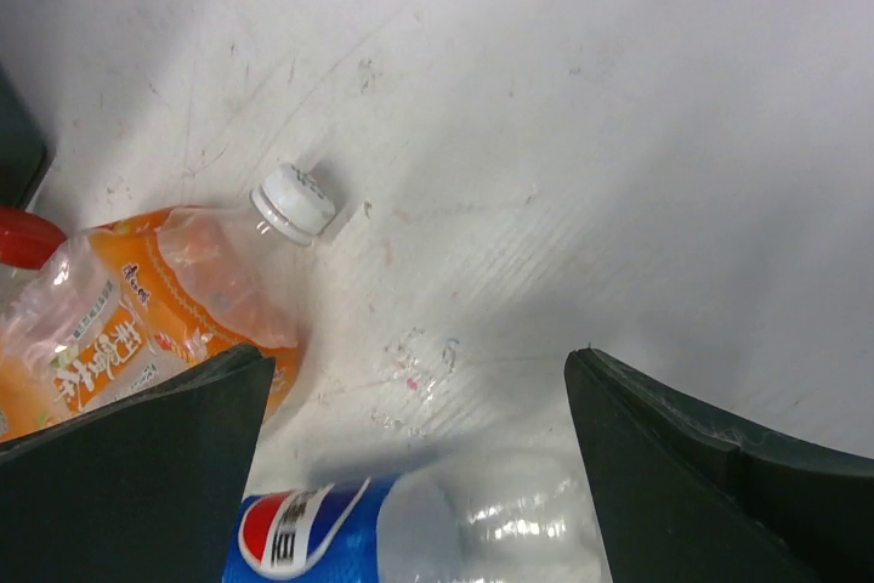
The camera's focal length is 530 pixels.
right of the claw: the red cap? no
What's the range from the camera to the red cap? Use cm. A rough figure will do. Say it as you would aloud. twenty-seven centimetres
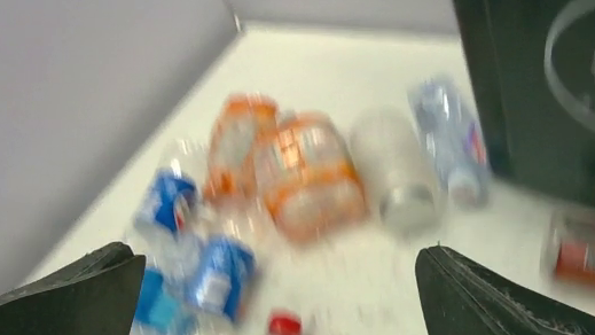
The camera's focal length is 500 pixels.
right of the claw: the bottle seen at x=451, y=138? yes
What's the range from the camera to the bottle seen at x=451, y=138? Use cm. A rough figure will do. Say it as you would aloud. fifty-four centimetres
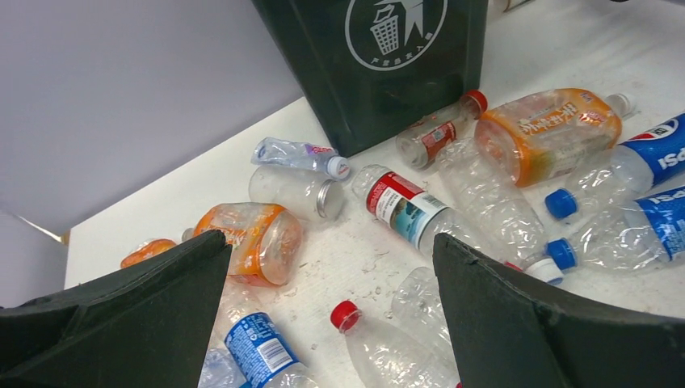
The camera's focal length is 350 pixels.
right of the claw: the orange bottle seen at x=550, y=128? yes
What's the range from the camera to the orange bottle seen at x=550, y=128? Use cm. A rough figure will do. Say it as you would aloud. forty-three centimetres
